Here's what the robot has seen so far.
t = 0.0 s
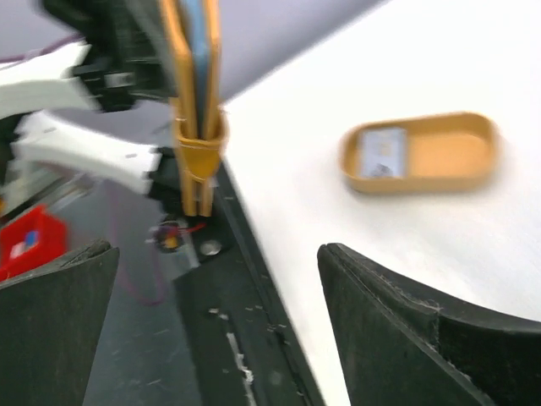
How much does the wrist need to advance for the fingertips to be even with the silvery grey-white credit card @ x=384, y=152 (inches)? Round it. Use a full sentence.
Measured along the approach axis, the fingertips are short of the silvery grey-white credit card @ x=384, y=152 by 12 in.
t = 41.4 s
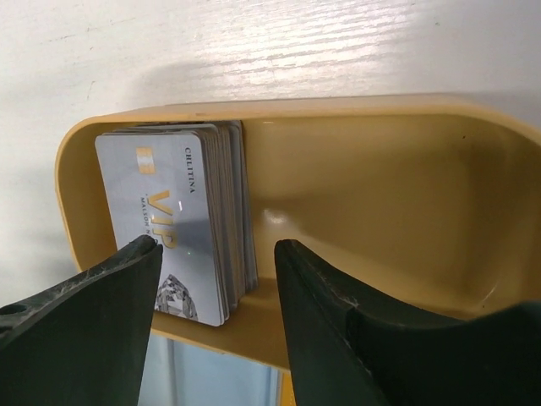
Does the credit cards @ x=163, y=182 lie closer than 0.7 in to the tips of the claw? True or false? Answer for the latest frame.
false
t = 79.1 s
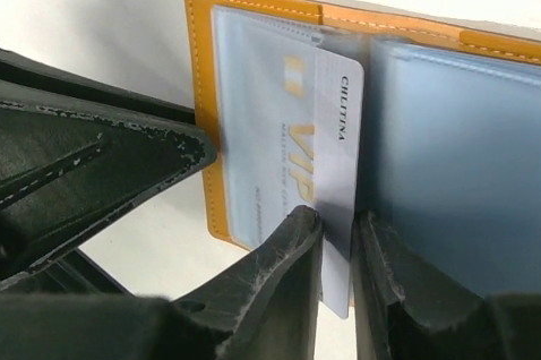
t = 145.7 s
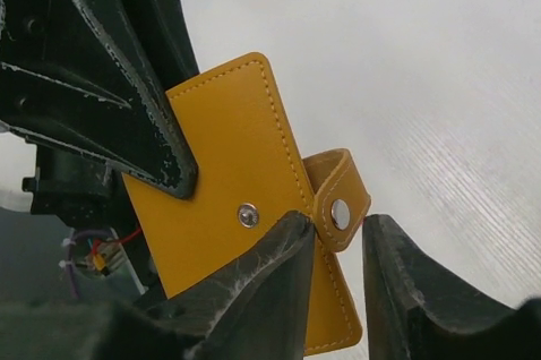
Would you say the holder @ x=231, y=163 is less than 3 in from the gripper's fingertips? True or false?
true
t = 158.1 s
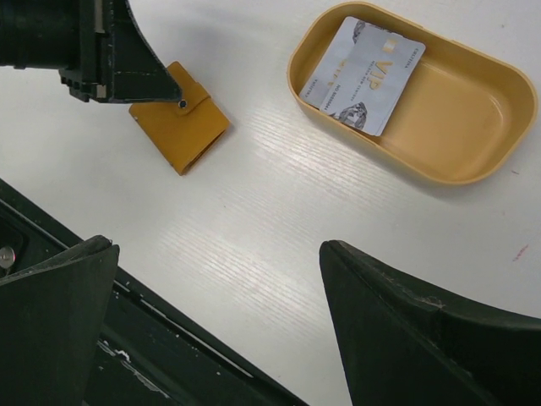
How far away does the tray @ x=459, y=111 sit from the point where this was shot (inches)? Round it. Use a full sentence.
From where the picture was taken, the tray @ x=459, y=111 is about 12 in away.
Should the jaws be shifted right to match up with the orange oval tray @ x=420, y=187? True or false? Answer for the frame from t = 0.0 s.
true
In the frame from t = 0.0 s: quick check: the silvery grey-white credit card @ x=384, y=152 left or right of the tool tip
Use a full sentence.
Compared with the jaws, the silvery grey-white credit card @ x=384, y=152 is off to the right.
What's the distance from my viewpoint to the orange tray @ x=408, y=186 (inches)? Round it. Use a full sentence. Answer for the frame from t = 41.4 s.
Looking through the camera, the orange tray @ x=408, y=186 is about 5 in away.
